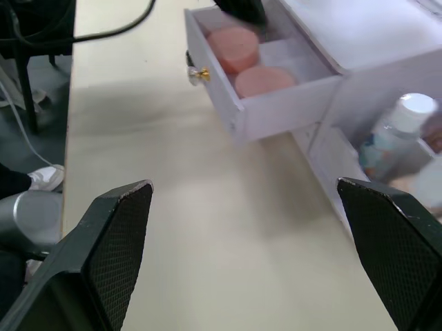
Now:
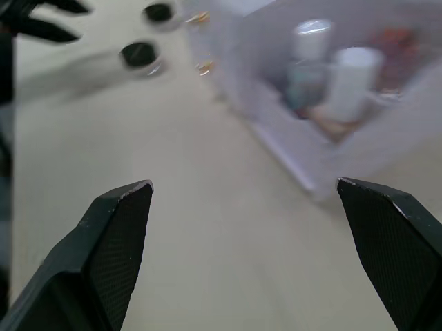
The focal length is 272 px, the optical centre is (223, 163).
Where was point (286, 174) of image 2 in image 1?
[336, 225]
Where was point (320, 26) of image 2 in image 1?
[426, 104]
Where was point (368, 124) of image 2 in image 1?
out of view
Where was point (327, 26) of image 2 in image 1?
[431, 106]
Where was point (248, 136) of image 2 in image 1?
[303, 174]
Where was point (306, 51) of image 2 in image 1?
[401, 123]
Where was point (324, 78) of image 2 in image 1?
[411, 153]
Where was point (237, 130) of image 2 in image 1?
[293, 164]
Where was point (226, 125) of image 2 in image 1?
[282, 155]
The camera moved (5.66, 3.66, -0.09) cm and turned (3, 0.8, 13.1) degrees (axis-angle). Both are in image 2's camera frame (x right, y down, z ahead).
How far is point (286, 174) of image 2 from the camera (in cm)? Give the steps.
Match in image 1: (336, 225)
Lens distortion: small
Without the rotation = (336, 225) rotated by (-3, -0.8, -13.1) degrees = (346, 213)
Disparity in x = 346 - 286 = 60 px
Pixels from centre = 346 - 223 = 123 px
Depth = (focal length * move right - pixels from centre * move ahead) / disparity = (272 * 5.66 - 123 * (-0.09)) / 60 = (1539.52 - (-11.07)) / 60 = 1550.59 / 60 = 25.8 cm
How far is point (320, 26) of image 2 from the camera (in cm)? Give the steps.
Match in image 1: (426, 104)
Lens distortion: small
Without the rotation = (426, 104) rotated by (-3, -0.8, -13.1) degrees = (401, 76)
Disparity in x = 401 - 320 = 81 px
Pixels from centre = 401 - 223 = 178 px
Depth = (focal length * move right - pixels from centre * move ahead) / disparity = (272 * 5.66 - 178 * (-0.09)) / 81 = (1539.52 - (-16.02)) / 81 = 1555.54 / 81 = 19.2 cm
